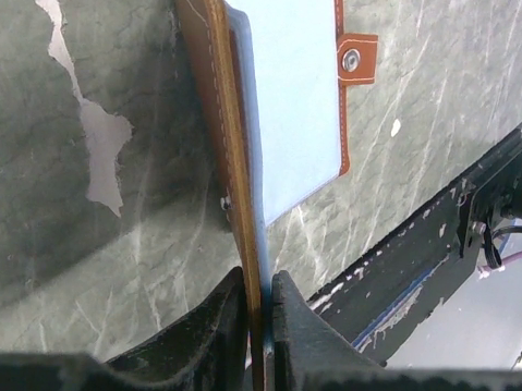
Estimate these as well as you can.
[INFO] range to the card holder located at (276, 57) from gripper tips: 78 millimeters.
